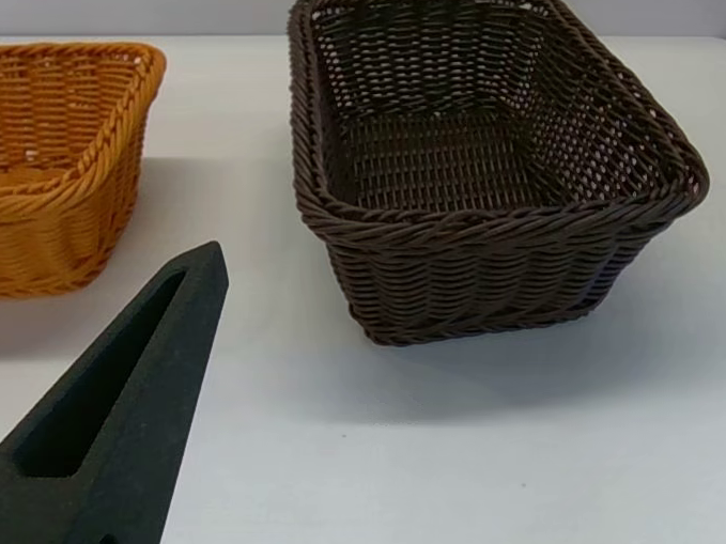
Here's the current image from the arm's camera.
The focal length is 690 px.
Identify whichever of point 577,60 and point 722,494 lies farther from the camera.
point 577,60
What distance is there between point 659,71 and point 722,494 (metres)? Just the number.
0.443
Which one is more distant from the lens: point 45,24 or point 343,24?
point 45,24
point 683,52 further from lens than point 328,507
yep
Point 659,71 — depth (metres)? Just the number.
0.604
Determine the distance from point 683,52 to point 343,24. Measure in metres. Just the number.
0.343
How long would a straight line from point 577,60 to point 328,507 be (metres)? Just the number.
0.307
